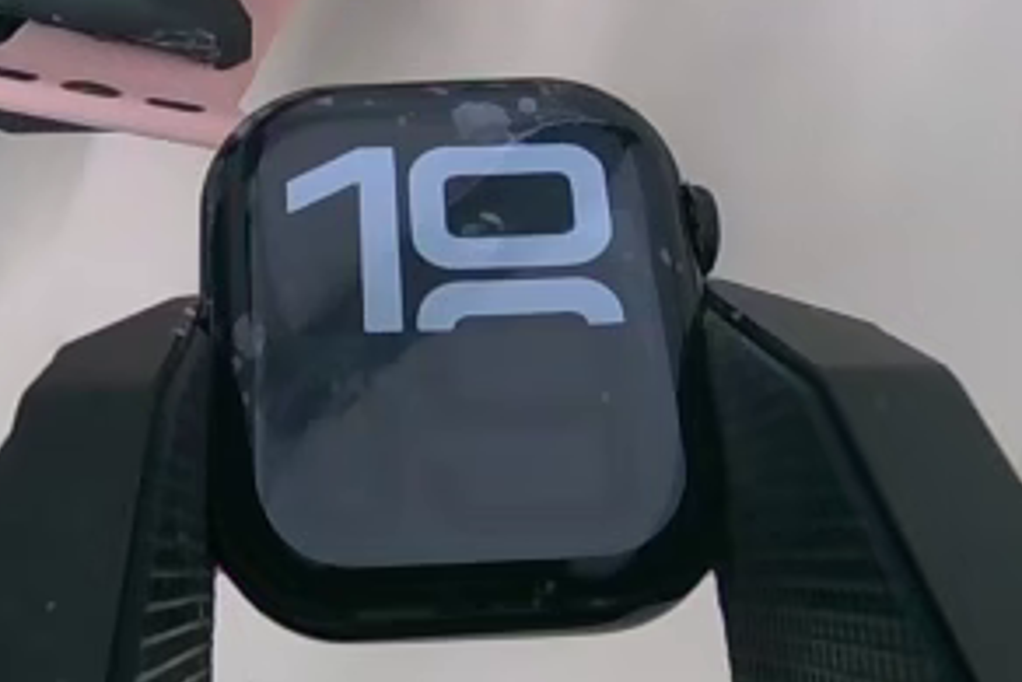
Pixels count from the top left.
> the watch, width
Approximately 3.2 cm.
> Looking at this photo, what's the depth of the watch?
Approximately 9.1 cm.
